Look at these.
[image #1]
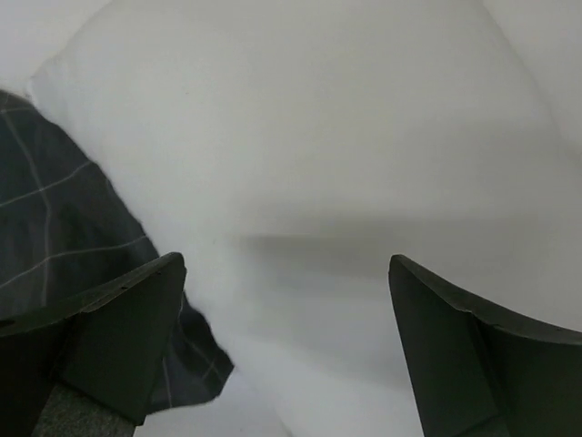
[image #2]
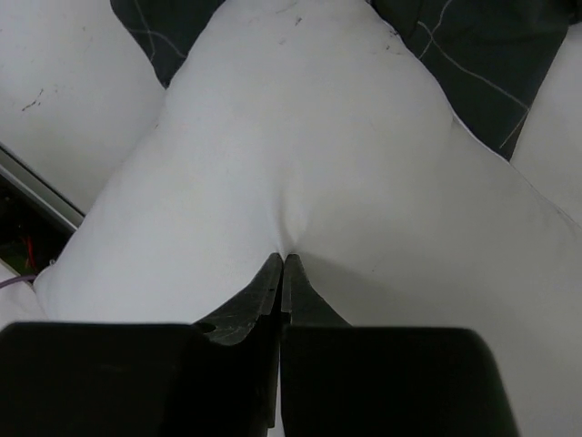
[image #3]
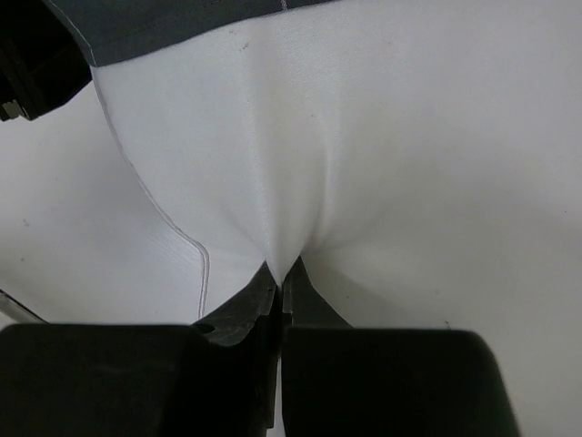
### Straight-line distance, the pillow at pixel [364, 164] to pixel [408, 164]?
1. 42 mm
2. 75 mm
1.

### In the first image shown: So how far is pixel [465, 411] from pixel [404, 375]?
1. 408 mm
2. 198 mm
2.

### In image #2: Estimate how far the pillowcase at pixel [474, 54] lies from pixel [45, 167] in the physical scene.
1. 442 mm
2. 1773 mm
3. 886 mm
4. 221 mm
1.

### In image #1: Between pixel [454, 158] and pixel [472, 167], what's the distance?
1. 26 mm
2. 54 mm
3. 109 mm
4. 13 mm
4.

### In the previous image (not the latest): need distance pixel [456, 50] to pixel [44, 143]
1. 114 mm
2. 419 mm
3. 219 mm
2.

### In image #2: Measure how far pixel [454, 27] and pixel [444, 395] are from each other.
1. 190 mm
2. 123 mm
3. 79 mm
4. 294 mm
4.

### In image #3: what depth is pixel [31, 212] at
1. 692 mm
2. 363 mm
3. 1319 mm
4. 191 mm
2.

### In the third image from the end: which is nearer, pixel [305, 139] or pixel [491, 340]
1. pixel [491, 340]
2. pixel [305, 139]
1.

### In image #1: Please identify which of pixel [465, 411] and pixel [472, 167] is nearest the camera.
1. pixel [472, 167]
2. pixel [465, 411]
2.

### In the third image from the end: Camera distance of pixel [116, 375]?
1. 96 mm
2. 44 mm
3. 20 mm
1.

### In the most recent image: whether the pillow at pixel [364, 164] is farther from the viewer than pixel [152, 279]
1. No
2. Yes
1.

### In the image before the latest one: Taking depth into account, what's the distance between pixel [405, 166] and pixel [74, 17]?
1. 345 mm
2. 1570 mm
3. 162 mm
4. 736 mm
1.

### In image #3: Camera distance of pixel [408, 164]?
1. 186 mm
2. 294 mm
2.

